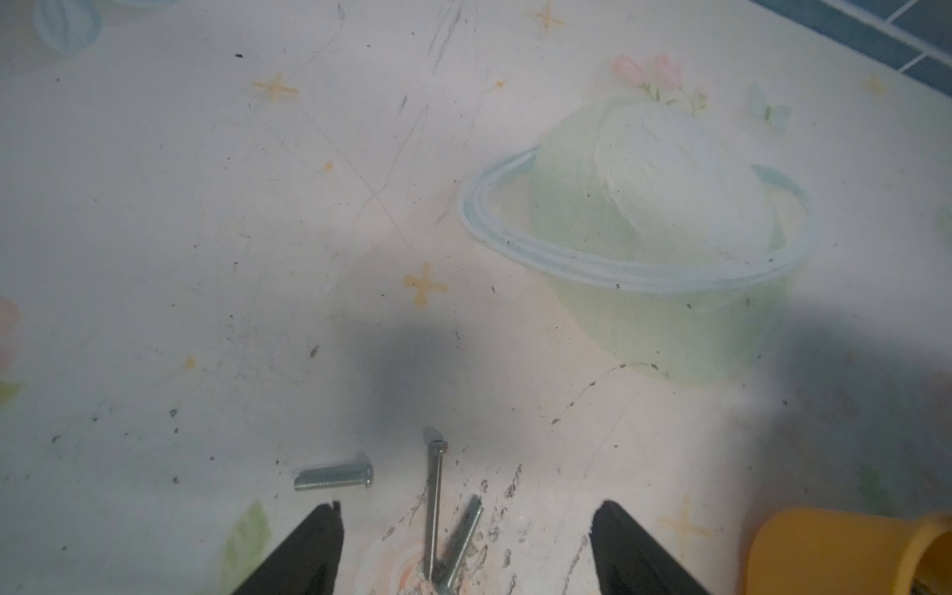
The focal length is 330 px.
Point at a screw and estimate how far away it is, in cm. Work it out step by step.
Position in the image: (342, 476)
Edges: (295, 478), (373, 476)
Apparent span = sqrt((373 - 295)**2 + (478 - 476)**2) = 78 px
True span ~ 3.3 cm
Distance from the camera = focal length * true span / apparent span = 330 * 3.3 / 78 = 14.0 cm
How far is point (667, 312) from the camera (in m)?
0.206
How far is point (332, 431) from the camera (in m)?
0.154
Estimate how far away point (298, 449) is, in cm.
14.9
